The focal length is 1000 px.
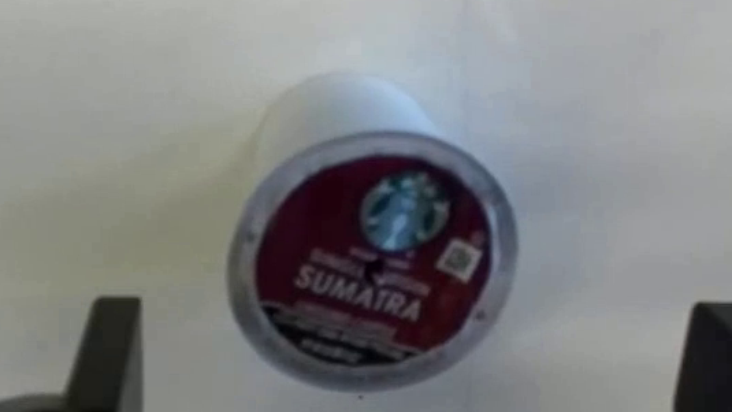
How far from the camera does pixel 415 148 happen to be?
161 millimetres

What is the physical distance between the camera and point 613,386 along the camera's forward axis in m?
0.25

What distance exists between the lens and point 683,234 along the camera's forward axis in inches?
9.01

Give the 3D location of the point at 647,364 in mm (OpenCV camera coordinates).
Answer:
(64, 37, 245)

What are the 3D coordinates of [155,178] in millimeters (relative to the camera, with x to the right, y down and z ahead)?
(-44, -6, 205)

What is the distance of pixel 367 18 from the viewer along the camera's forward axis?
0.20 meters

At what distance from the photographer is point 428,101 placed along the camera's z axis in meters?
0.21

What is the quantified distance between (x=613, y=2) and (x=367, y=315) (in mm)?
79

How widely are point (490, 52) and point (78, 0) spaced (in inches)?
3.17

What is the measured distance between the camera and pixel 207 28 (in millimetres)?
192

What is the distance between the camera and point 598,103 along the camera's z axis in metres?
0.21

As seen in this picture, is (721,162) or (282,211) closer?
(282,211)

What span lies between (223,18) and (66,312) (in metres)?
0.08

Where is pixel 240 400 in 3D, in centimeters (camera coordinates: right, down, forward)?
(-3.0, 4.6, 23.5)

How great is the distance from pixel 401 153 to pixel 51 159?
0.262 feet

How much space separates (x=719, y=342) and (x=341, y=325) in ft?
0.19

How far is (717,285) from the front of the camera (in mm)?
237

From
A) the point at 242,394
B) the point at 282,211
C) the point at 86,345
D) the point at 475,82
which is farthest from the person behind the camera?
the point at 242,394

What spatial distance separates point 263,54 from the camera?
0.644 feet

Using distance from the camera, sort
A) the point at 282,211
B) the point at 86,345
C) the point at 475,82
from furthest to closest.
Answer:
the point at 475,82, the point at 282,211, the point at 86,345

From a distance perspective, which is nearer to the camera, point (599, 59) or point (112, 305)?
point (112, 305)

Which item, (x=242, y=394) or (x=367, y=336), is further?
(x=242, y=394)
